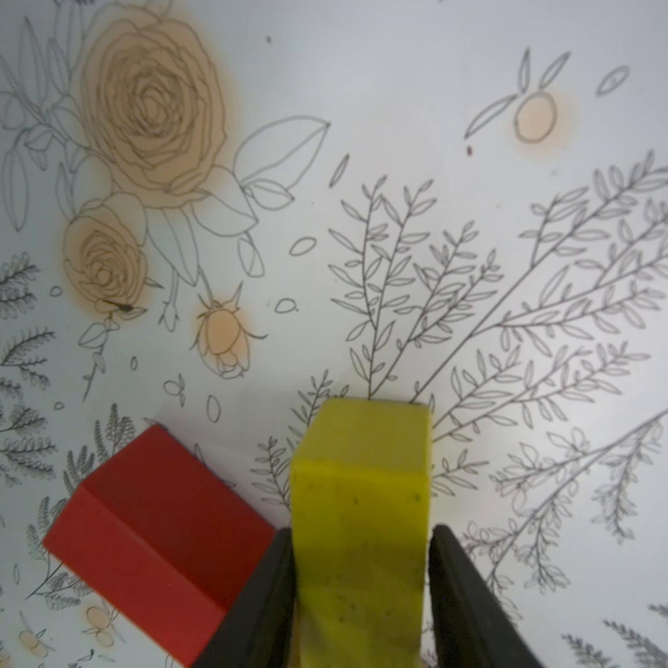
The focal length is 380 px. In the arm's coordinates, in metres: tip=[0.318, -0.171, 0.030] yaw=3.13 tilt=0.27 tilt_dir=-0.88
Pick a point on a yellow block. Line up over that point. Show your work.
Yellow block: at (364, 463)
Where the gripper would land: (358, 544)
Gap right in the image ≈ 0.003 m
Gap up in the image ≈ 0.029 m
Image right, in the arm's axes = (cos(yaw), sin(yaw)) = (cos(3.13), sin(3.13)) = (-1.000, 0.012)
Image up, in the arm's axes = (-sin(yaw), cos(yaw)) = (-0.012, -1.000)
Move = gap right × image right + gap up × image up = 0.003 × (-1.000, 0.012) + 0.029 × (-0.012, -1.000) = (-0.003, -0.029) m
Target = tip + move = (0.318, -0.171) + (-0.003, -0.029) = (0.315, -0.200) m
Length of the move = √((-0.003)² + (-0.029)²) = 0.029 m
Lined up before the move (within 0.02 m)? 0.029 ≥ 0.02, so no
